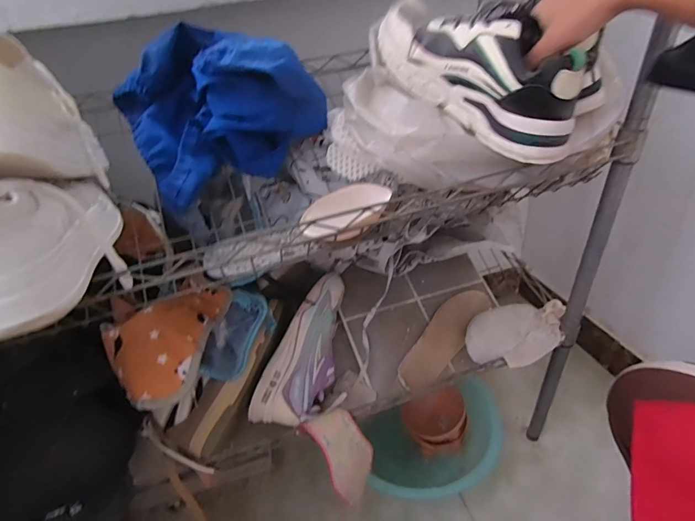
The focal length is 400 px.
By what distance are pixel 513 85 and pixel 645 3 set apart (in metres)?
0.116

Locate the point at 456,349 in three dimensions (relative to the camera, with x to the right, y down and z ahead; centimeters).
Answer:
(19.4, 15.9, 71.7)

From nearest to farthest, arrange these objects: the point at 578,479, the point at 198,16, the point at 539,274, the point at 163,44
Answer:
1. the point at 163,44
2. the point at 198,16
3. the point at 578,479
4. the point at 539,274

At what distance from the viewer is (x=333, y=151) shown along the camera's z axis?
0.546 metres

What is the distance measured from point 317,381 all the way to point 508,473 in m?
0.481

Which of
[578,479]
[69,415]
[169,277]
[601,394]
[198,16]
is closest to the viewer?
[169,277]

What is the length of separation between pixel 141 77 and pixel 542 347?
2.356 feet

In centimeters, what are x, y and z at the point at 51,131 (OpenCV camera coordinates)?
(-24.9, -10.9, 34.0)

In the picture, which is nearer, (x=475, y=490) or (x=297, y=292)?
(x=297, y=292)

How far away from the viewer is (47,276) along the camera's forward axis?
304 mm

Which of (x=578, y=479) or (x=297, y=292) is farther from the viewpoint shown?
(x=578, y=479)

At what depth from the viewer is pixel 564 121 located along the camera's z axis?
41.6 centimetres

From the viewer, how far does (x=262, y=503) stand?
0.812 meters

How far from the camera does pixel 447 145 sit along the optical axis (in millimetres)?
452

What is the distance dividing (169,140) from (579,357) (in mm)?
1130

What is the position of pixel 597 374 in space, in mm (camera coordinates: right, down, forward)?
(650, 296, 1048)

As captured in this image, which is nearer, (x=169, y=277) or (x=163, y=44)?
(x=169, y=277)

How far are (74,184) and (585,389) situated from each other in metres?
1.094

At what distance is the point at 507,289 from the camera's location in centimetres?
127.0

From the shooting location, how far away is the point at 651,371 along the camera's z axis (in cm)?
49.0

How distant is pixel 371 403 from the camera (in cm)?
62.6

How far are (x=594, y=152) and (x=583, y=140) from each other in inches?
1.80

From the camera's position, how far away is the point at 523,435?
2.933 feet
